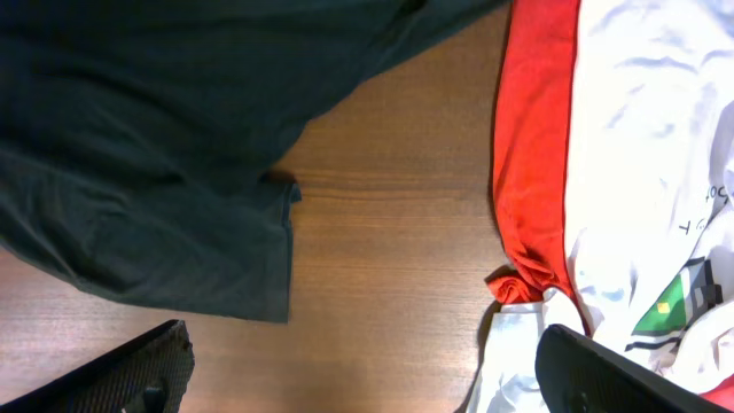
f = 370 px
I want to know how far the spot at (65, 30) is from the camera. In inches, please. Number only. 14.6
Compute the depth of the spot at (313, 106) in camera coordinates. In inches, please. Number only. 14.4
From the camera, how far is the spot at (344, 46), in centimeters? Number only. 35.4
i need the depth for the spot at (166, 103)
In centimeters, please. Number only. 37.5
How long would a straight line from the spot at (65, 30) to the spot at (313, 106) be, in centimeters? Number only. 26.2
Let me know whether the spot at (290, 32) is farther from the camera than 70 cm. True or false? False
